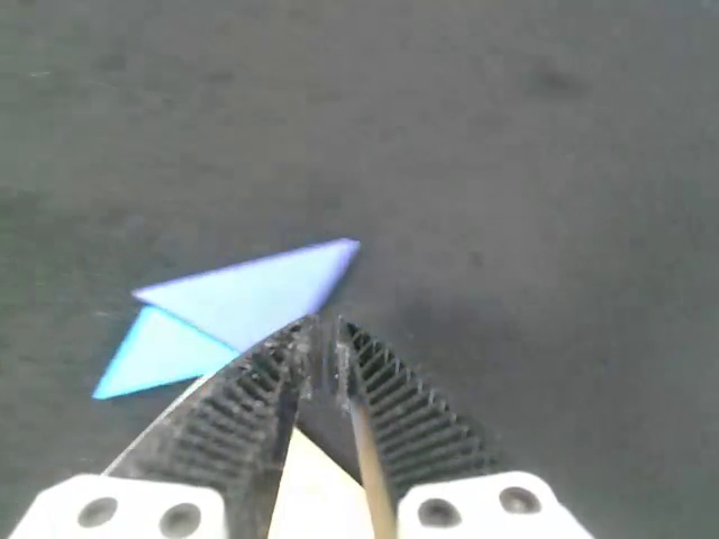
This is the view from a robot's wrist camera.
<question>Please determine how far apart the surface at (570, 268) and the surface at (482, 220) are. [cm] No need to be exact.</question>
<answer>4</answer>
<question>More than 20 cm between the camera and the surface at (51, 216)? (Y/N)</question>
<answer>N.</answer>
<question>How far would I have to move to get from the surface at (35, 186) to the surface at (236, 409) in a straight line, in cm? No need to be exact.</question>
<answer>11</answer>
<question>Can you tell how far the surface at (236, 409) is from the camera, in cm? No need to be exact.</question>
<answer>9</answer>
